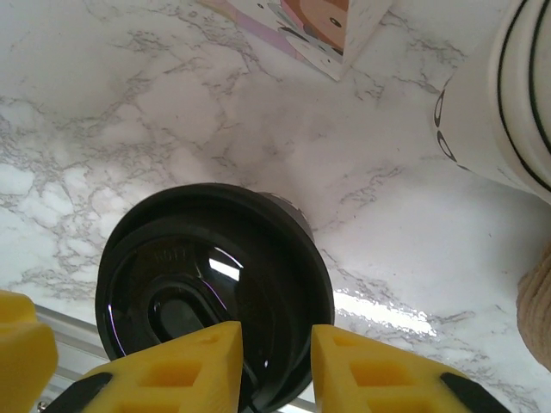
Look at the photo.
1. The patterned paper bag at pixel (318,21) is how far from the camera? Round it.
about 0.13 m
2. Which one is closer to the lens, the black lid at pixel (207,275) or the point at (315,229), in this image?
the black lid at pixel (207,275)
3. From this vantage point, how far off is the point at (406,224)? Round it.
about 0.21 m
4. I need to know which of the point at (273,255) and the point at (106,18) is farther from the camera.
the point at (106,18)
